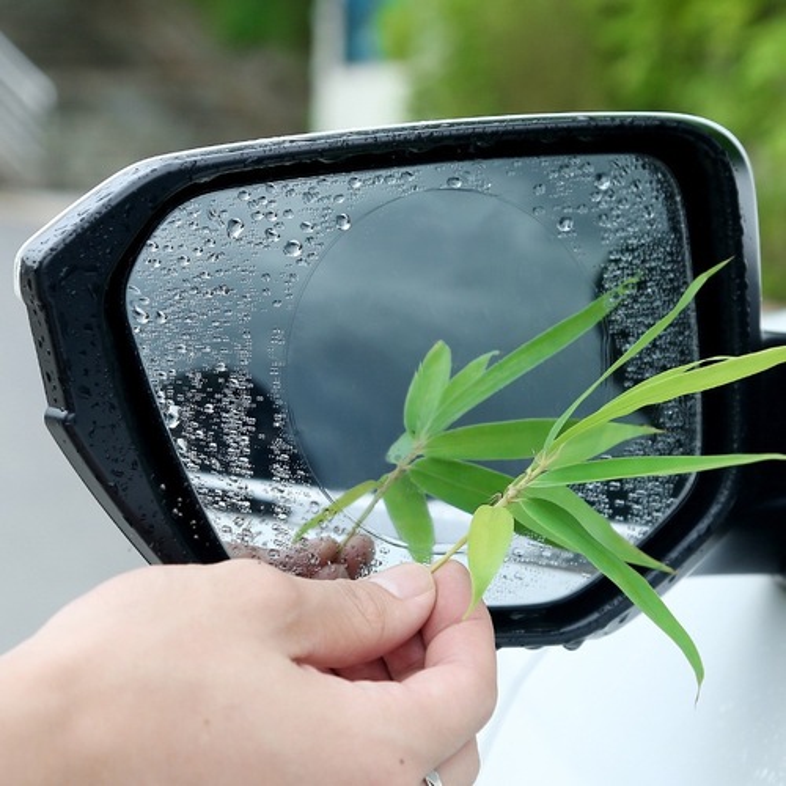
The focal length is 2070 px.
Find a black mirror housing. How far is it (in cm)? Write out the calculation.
Position in the image: (157, 189)
Endpoints: (38, 334), (755, 296)
Apparent span = sqrt((755 - 38)^2 + (334 - 296)^2) = 718 px
Real span ≈ 23.5 cm
Distance = focal length * real span / apparent span = 2070 * 23.5 / 718 = 67.8 cm
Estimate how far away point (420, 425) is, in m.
0.72
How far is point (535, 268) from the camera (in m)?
0.77
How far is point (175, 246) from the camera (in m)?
0.68
